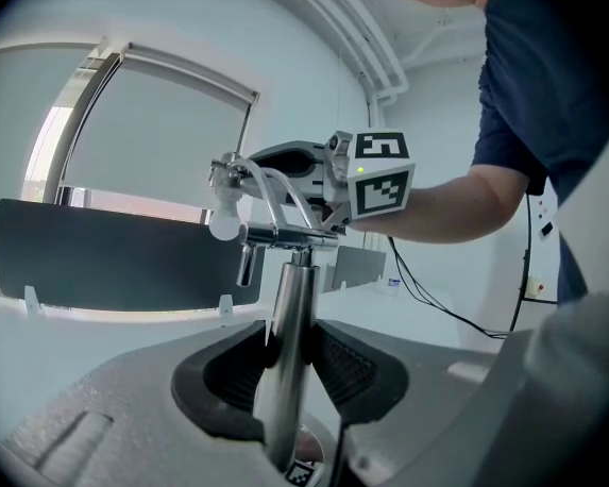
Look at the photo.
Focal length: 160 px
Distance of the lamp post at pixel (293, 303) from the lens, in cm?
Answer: Approximately 9.7 cm
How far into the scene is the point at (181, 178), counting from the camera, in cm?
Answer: Approximately 52.4 cm
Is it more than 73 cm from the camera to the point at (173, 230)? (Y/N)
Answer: N
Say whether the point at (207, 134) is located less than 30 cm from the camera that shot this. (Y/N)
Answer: N
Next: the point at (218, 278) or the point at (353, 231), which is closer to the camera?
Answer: The point at (218, 278)
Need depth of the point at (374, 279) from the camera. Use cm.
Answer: Approximately 124.3 cm
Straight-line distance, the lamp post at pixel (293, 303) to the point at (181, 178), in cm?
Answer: Approximately 72.0 cm
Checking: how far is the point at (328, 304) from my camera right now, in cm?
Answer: Approximately 64.2 cm
